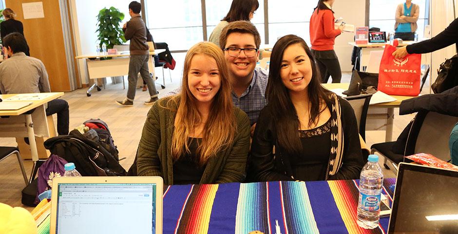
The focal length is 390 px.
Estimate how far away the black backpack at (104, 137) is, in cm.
286.3
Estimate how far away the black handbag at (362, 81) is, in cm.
290.2
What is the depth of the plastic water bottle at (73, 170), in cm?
123.7
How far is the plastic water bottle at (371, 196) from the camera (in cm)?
119.1
